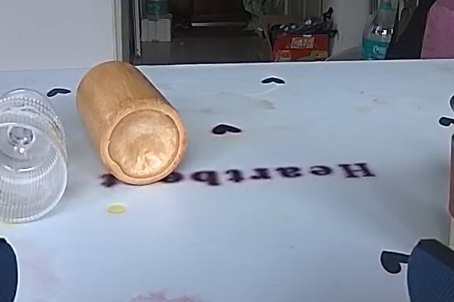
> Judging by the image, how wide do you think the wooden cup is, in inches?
approx. 2.5 in
